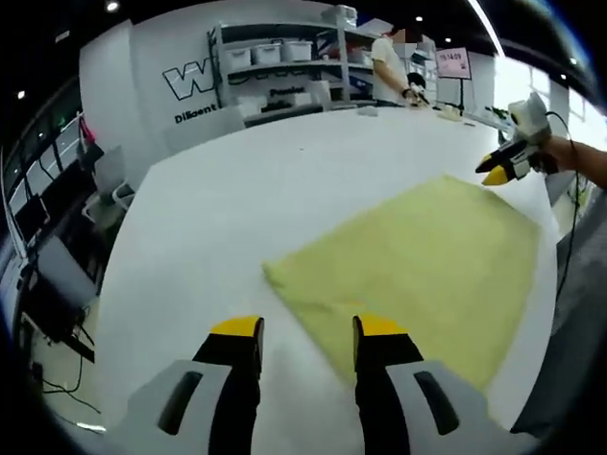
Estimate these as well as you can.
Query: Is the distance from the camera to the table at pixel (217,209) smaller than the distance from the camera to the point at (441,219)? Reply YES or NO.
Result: NO
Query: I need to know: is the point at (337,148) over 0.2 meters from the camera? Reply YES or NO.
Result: YES
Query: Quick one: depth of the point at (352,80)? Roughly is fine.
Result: approximately 268 centimeters
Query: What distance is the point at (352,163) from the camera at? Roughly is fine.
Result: approximately 39 centimeters
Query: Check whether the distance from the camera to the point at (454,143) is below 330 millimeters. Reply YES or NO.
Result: NO
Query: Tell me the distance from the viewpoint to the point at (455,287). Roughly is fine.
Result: approximately 15 centimeters
